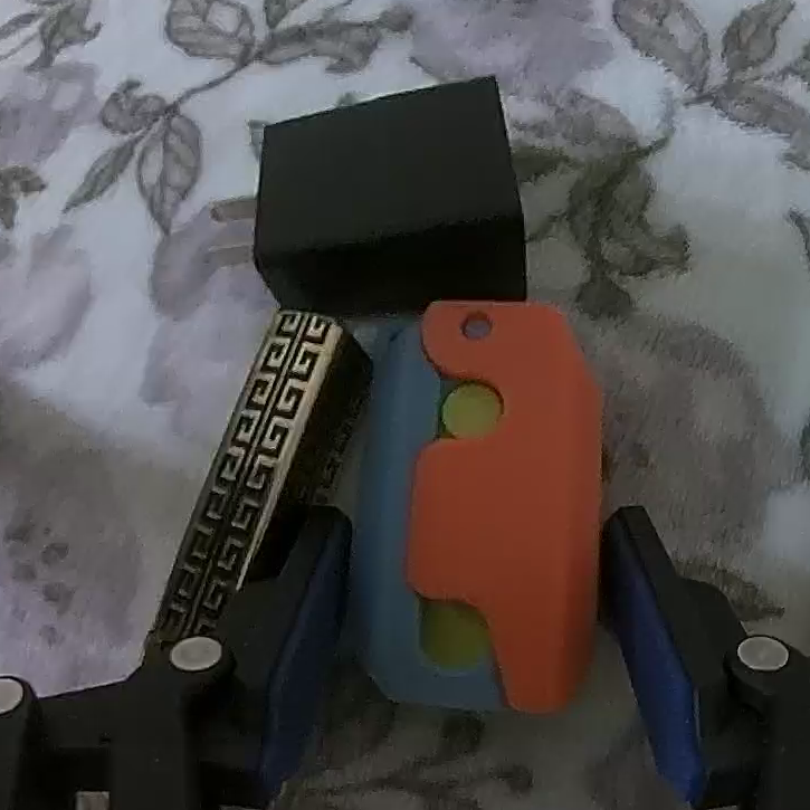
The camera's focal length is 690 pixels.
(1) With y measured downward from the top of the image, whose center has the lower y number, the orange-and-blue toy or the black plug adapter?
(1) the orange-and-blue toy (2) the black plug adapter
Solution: (2) the black plug adapter
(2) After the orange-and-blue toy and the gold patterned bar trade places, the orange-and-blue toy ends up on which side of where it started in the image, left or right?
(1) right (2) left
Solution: (2) left
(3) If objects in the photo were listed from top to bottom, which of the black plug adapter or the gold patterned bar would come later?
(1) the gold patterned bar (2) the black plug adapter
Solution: (1) the gold patterned bar
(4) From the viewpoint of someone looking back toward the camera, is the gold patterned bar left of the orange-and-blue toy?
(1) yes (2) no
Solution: (2) no
